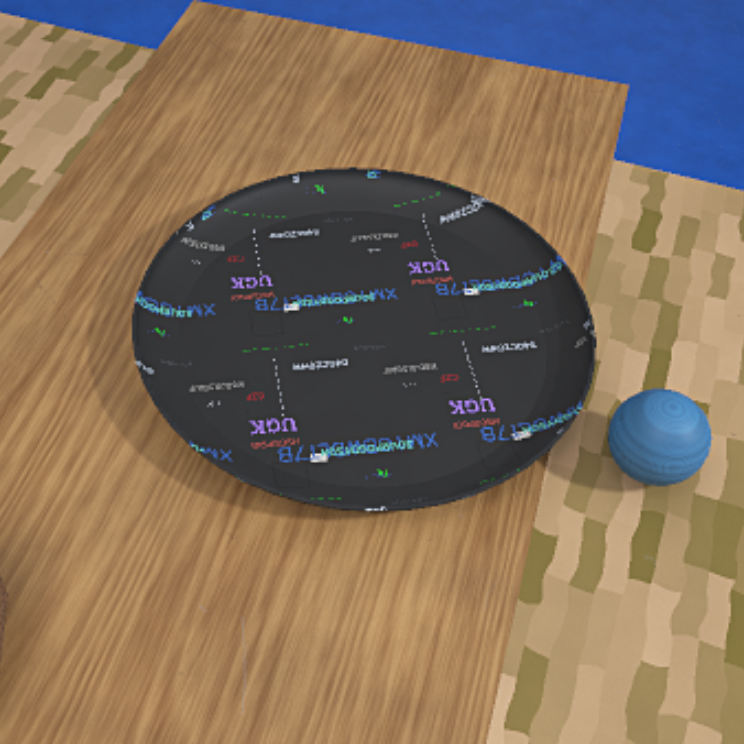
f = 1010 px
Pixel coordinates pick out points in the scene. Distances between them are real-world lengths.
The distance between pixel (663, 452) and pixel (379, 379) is 5.2 in.
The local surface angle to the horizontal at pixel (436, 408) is 0°.
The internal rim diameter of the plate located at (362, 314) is 8.7 in.
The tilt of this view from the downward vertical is 40°.
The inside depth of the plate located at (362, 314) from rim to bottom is 0.5 in.
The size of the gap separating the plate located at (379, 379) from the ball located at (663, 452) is 0.5 in.
